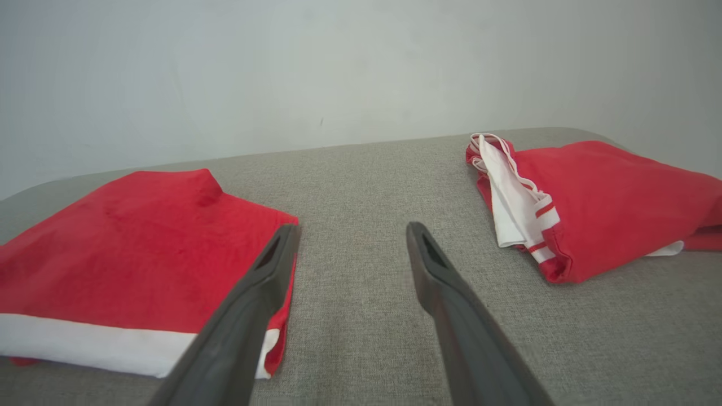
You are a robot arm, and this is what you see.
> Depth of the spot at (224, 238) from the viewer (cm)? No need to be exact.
21 cm
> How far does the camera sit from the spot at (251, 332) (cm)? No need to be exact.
7 cm
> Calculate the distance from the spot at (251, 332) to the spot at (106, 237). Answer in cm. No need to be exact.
18 cm
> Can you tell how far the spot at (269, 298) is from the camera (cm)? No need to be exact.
8 cm
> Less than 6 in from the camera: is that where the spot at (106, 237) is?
no
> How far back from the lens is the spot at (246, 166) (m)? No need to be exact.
0.37 m
